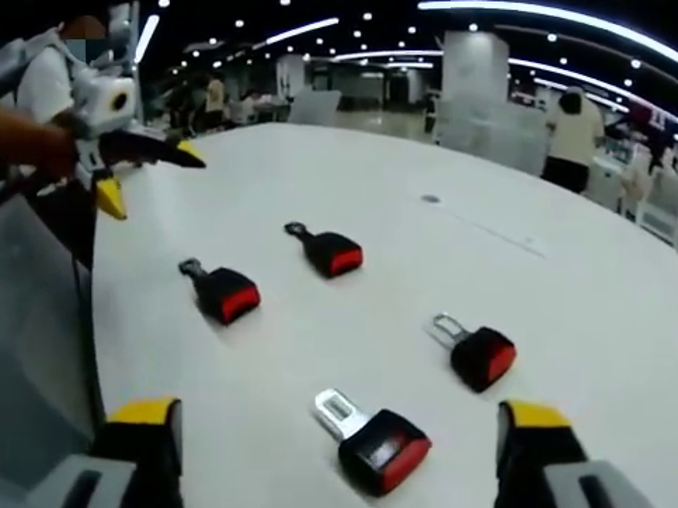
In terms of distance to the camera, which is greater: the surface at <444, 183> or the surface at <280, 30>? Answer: surface at <280, 30>
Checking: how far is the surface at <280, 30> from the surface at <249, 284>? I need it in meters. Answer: 6.979
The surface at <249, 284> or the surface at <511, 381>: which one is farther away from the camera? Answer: surface at <249, 284>
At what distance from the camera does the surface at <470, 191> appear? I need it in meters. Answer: 0.641
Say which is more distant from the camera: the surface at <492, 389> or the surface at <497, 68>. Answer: surface at <497, 68>
